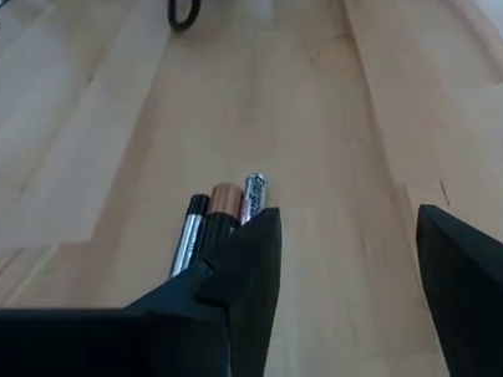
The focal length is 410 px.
From the fingertips, the distance to the silver battery at pixel (x=252, y=200) comes to 7 cm.
